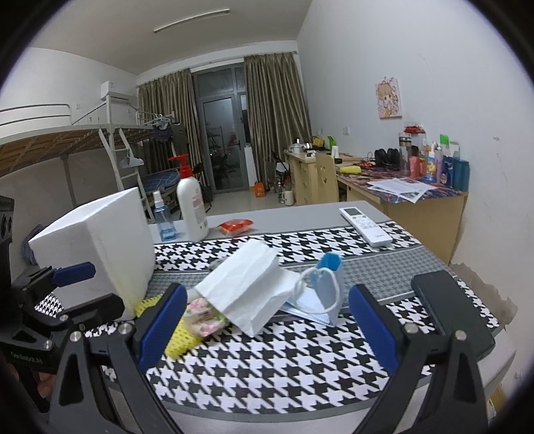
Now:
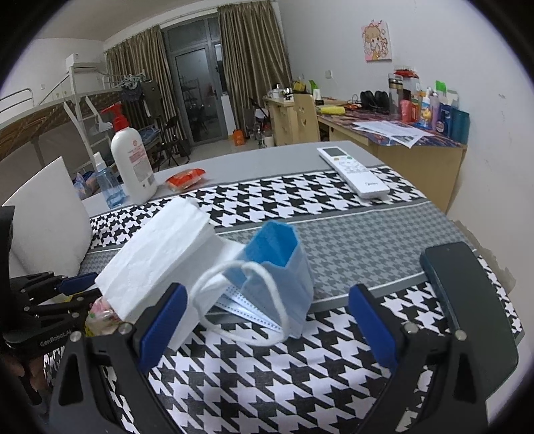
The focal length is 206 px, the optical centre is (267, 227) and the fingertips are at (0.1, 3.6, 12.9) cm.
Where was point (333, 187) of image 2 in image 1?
[352, 239]
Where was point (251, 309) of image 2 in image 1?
[305, 311]
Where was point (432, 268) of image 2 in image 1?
[418, 287]
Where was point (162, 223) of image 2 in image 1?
[247, 254]
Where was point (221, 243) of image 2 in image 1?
[282, 271]
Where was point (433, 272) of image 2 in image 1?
[419, 289]
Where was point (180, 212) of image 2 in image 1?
[259, 248]
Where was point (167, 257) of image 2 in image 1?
[253, 274]
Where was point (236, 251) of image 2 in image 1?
[294, 276]
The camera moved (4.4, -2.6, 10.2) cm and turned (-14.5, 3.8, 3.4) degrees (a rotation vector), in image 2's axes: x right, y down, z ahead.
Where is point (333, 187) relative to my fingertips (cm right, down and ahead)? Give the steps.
Match in image 1: (352, 239)
Lens distortion: small
Without the rotation = (352, 239) rotated by (14.5, -3.8, -3.4) degrees = (337, 182)
Shift in y = 182 − 187 = -5 px, too small to triangulate
Depth ≈ 28.7 cm
Right of the camera ≈ 9.7 cm
Down from the camera ≈ -5.9 cm
From the fingertips = (right, down, depth) − fingertips = (9.7, -5.9, 28.7) − (0.1, 3.6, 12.9) = (9.6, -9.5, 15.8) cm
Between the fingers? no
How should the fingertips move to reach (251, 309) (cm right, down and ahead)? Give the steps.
Match in image 1: (305, 311)
Lens distortion: small
Without the rotation = (305, 311) rotated by (14.5, -3.8, -3.4) degrees = (292, 253)
Shift in y = 253 − 309 = -56 px
Pixels from centre = 253 − 227 = 26 px
Depth = (focal length × move down − pixels from centre × move ahead) ÷ shift = (206 × (-2.6) − 26 × 10.2) ÷ (-56) = (-535.6 − 265.2) ÷ (-56) = -800.8 ÷ (-56) = 14.3 cm
Right of the camera ≈ -1.2 cm
Down from the camera ≈ 6.1 cm
From the fingertips = (right, down, depth) − fingertips = (-1.2, 6.1, 14.3) − (0.1, 3.6, 12.9) = (-1.3, 2.5, 1.4) cm
Between the fingers? no
